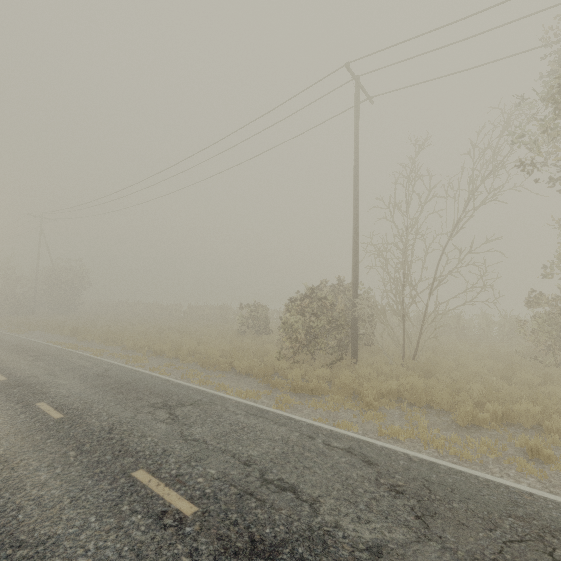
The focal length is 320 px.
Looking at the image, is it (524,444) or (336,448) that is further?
(524,444)

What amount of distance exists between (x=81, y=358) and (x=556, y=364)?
1859 cm

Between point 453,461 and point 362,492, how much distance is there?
2.32m

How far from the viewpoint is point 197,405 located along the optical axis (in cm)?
816

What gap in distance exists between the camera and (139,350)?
16.1m

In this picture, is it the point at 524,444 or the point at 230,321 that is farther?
the point at 230,321

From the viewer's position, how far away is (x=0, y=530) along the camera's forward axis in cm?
387

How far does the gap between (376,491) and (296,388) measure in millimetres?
5149

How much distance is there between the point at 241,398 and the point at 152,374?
4058mm

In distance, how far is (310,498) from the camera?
450 cm

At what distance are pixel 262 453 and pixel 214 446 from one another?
94cm

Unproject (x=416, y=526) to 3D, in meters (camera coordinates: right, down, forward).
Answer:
(1.68, 3.08, 4.01)

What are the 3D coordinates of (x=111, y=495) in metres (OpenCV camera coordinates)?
(-2.44, 3.11, 4.51)

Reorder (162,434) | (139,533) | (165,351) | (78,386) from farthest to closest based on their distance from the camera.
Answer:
(165,351) > (78,386) > (162,434) > (139,533)

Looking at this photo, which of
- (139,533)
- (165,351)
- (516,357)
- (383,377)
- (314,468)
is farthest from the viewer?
(165,351)

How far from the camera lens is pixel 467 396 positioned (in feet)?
30.9

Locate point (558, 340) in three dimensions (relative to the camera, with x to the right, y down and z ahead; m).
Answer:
(10.68, 2.36, 12.62)

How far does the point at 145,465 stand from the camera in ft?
17.3

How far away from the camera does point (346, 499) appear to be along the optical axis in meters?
4.50

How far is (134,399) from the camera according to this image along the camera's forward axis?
8486 millimetres

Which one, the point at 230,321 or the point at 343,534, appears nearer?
the point at 343,534
